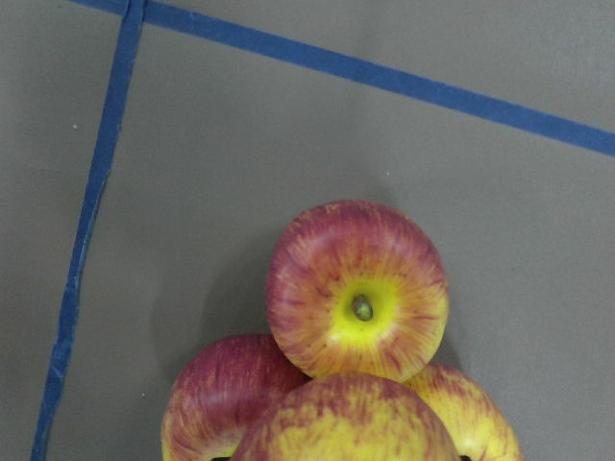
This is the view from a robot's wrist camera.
true distance the point at 247,52 to the point at 14,18: 4 in
the point at 75,99 distance to camera: 8 in
camera depth of the point at 453,224: 8 in
